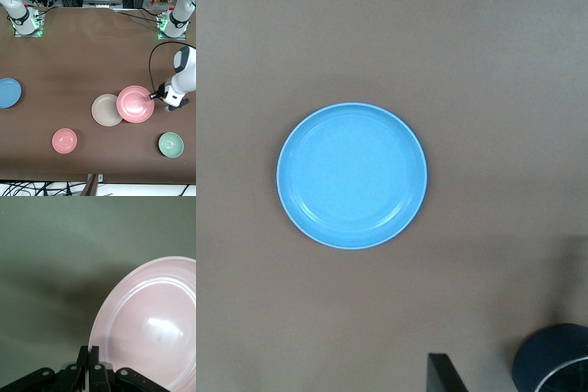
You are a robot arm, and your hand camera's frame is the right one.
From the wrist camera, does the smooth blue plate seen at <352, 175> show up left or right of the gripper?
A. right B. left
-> A
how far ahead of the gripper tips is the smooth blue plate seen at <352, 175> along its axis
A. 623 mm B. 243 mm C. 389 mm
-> C
